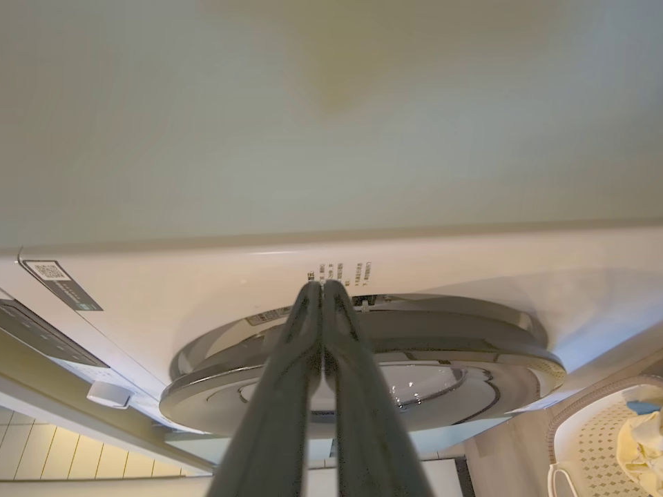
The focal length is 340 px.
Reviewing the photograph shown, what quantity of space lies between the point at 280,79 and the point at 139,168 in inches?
3.26

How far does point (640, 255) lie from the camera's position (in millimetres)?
237

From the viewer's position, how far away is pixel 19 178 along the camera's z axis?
0.159m

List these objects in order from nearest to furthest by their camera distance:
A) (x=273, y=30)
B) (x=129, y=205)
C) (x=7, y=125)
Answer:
1. (x=273, y=30)
2. (x=7, y=125)
3. (x=129, y=205)

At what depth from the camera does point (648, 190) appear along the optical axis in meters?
0.194

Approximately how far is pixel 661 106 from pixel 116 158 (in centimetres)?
25.2

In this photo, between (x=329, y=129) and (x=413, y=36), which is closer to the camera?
(x=413, y=36)

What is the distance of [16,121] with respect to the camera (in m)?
0.137

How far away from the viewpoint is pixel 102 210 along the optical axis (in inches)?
7.07

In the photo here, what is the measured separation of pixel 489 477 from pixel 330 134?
1.201m

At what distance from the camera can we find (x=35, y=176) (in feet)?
0.523

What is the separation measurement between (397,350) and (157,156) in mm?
184

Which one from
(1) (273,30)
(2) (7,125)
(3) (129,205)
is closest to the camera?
(1) (273,30)

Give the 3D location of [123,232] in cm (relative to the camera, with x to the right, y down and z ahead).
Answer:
(-12.0, -0.9, 19.2)

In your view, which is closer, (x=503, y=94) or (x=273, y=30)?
(x=273, y=30)

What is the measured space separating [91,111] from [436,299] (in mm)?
225

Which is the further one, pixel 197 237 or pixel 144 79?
pixel 197 237

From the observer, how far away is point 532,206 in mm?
198

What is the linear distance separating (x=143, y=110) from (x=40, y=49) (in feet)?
0.125

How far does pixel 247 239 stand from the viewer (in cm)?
19.8

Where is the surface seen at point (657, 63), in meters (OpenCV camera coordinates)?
(0.132, -0.075, 0.131)

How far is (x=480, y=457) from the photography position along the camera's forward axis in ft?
3.422

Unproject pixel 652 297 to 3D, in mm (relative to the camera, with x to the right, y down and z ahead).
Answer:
(287, 44, 297)
